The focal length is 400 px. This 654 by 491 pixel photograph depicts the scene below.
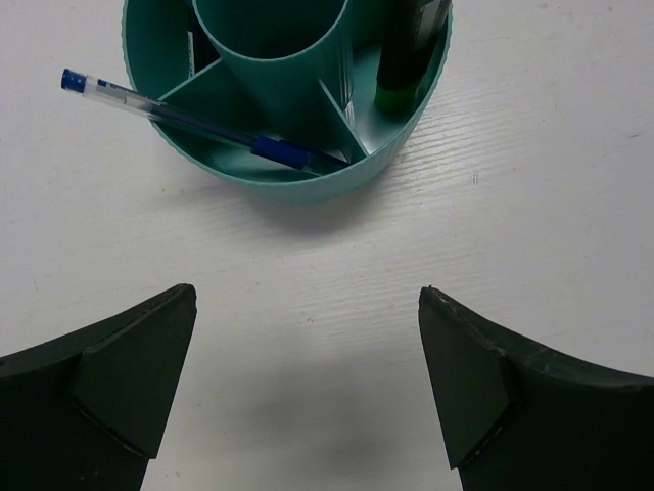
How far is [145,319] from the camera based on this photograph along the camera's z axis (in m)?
0.109

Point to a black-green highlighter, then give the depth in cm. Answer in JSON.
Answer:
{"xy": [404, 72], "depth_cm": 18.9}

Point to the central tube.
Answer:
(271,46)

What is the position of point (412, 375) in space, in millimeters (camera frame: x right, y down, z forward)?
(61, 82, 261)

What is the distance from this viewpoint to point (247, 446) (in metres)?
0.270

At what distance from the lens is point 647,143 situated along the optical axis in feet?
0.823

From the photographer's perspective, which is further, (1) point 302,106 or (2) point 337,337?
(2) point 337,337

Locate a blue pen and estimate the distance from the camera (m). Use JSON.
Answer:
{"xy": [183, 117], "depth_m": 0.180}

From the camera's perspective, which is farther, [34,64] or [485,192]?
[34,64]

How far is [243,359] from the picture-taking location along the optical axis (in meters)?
0.271

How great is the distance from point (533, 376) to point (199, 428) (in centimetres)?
25.6

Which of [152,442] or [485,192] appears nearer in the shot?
[152,442]

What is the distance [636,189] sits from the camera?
251 mm

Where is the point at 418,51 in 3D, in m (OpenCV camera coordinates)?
(0.044, -0.087, 0.175)

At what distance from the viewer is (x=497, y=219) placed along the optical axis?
258mm

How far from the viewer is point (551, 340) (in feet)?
0.827

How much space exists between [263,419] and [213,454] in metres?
0.043

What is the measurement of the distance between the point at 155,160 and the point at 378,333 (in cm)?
19.4

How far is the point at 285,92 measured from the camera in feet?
0.587

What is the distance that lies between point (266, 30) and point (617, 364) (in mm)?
288
